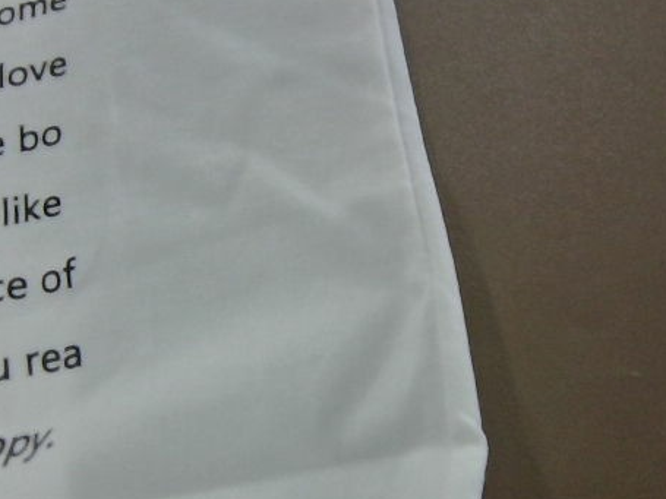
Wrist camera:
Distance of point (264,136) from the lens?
196 mm.
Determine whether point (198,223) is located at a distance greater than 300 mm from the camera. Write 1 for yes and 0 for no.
0
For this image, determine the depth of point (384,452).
166 mm.
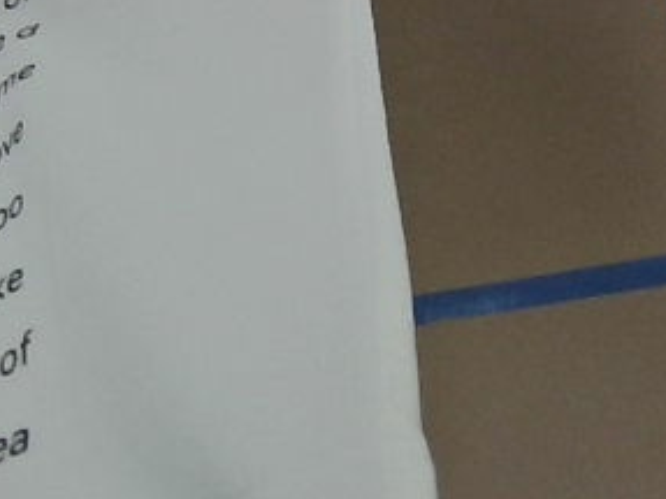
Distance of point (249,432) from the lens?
259 mm.
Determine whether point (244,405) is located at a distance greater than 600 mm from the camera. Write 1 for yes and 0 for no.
0
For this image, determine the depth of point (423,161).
361 mm.
